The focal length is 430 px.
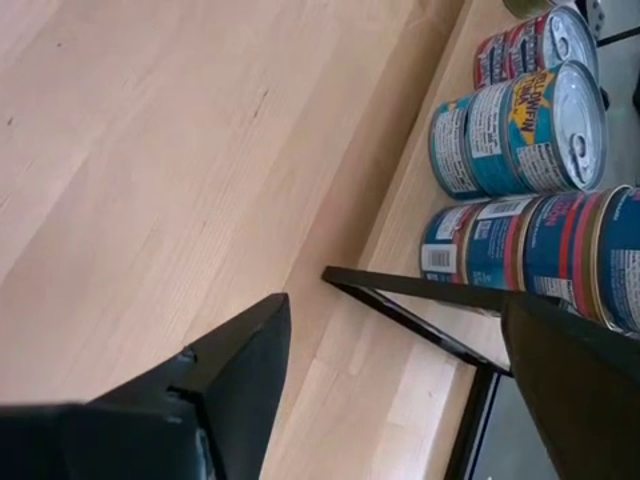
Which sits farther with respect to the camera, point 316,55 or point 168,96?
point 316,55

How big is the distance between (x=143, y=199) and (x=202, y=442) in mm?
213

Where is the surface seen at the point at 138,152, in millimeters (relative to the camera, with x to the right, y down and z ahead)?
(-101, -49, 251)

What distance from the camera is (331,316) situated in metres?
0.32

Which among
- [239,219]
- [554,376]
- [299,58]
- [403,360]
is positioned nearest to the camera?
[554,376]

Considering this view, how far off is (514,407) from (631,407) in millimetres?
421

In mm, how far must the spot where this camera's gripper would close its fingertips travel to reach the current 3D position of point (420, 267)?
210

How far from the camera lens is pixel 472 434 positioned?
398mm

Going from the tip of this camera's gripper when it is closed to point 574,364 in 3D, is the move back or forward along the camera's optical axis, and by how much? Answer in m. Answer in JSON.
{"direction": "back", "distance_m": 0.035}

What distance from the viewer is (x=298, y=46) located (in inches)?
12.19

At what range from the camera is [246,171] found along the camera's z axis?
287mm

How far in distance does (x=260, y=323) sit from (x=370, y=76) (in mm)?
302

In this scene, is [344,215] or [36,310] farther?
[344,215]

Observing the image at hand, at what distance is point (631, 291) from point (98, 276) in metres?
0.27

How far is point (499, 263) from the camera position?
0.832 ft

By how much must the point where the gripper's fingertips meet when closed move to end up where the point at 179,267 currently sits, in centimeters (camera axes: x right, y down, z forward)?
(-10.1, -0.2, 15.6)

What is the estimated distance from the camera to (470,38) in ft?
1.15

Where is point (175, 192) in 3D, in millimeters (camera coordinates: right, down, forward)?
(-84, -28, 262)

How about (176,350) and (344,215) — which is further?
(344,215)

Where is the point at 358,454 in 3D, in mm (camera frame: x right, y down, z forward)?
(30, 167, 338)

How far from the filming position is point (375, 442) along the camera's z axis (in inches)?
13.70

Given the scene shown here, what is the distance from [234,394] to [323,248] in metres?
0.25

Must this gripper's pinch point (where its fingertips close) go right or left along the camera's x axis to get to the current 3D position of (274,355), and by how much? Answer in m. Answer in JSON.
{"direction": "left", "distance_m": 0.029}

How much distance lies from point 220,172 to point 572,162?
0.718 ft

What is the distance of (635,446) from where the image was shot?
2.34 inches

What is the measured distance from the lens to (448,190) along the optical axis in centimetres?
32.1

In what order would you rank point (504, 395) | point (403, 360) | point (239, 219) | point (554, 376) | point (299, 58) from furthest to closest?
point (504, 395), point (403, 360), point (299, 58), point (239, 219), point (554, 376)
